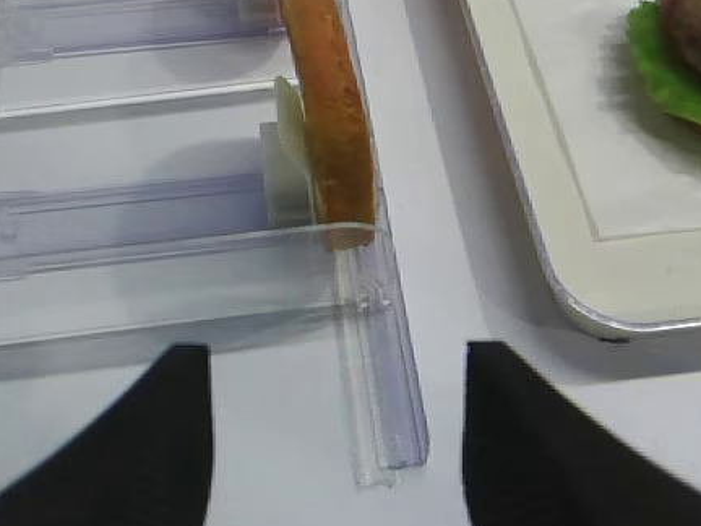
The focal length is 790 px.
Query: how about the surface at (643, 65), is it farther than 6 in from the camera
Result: Yes
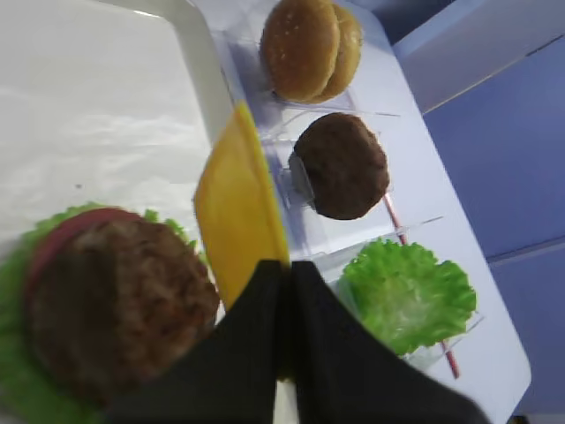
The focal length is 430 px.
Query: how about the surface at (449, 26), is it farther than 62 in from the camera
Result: No
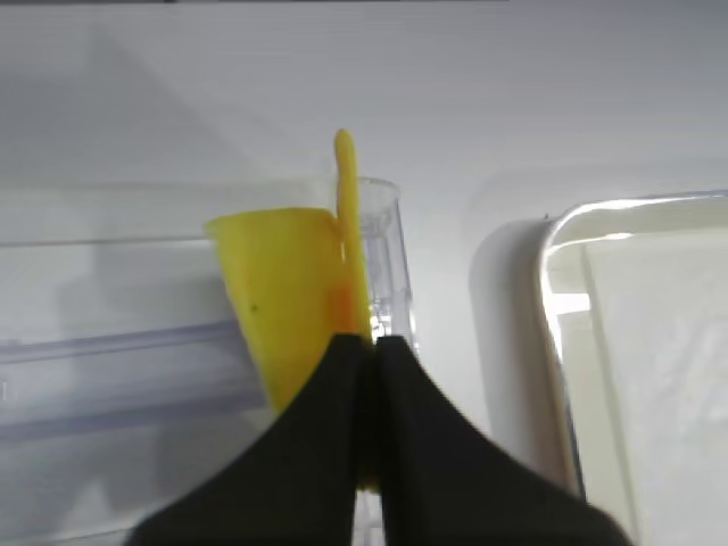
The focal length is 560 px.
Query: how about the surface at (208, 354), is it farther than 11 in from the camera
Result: No
